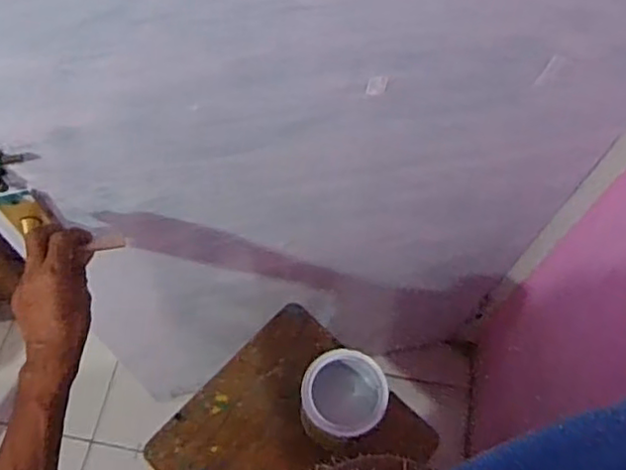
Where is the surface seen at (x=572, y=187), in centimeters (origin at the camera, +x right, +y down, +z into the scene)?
(38.6, -7.0, 95.5)

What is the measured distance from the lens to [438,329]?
59.56 inches

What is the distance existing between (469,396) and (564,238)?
0.62 m

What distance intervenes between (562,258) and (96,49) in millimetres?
877

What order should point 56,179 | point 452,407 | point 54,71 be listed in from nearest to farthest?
point 54,71 → point 56,179 → point 452,407

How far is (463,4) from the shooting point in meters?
0.54

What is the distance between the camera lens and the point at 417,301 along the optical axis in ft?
4.93

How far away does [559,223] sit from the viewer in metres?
1.03

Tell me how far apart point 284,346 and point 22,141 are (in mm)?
491

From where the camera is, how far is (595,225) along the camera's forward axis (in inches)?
38.40

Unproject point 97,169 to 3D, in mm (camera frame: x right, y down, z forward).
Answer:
(-218, -67, 649)

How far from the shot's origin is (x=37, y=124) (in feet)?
1.86

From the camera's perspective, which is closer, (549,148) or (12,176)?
(12,176)

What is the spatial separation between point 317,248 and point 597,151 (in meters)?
0.57

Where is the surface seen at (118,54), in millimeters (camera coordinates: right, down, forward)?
(-157, -146, 517)

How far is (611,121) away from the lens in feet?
2.66

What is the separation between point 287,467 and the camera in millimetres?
881

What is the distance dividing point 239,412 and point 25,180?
0.45m

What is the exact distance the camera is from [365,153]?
2.496 feet

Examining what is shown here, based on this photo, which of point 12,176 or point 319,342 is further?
point 319,342

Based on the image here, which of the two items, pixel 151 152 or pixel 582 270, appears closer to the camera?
pixel 151 152

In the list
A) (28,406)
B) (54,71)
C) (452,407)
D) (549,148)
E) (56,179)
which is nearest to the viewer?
(54,71)

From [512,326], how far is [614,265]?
38.0 cm
